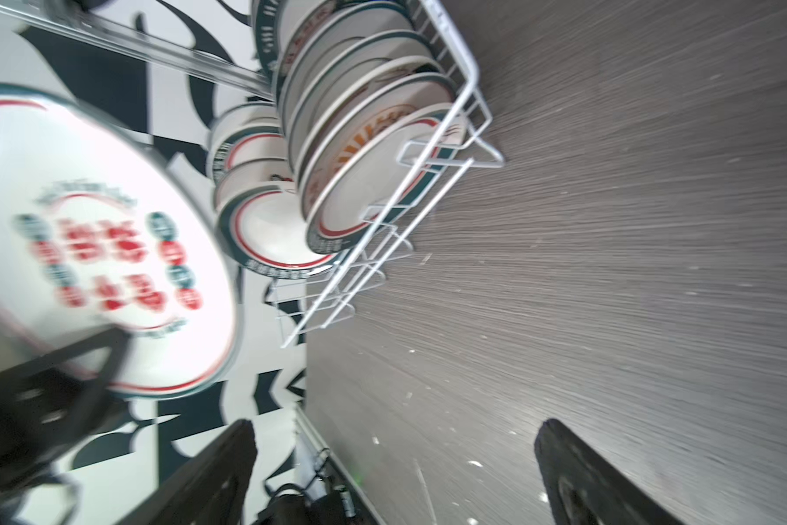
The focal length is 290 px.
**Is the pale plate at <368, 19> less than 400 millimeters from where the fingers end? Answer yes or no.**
yes

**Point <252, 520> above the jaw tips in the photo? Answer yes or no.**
no

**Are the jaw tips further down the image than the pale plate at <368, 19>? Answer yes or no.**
yes

